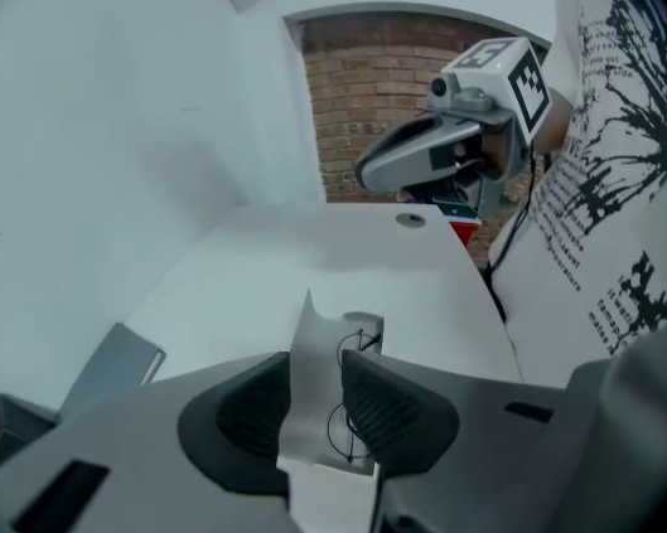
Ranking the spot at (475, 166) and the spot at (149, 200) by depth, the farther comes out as the spot at (149, 200).
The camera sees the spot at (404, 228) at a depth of 42 centimetres.
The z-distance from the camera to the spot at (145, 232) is 29 centimetres.
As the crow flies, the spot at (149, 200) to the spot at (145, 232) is 7 centimetres.
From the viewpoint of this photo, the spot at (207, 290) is 31 centimetres away.
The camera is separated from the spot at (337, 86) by 69 centimetres.
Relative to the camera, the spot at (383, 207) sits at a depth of 50 centimetres.
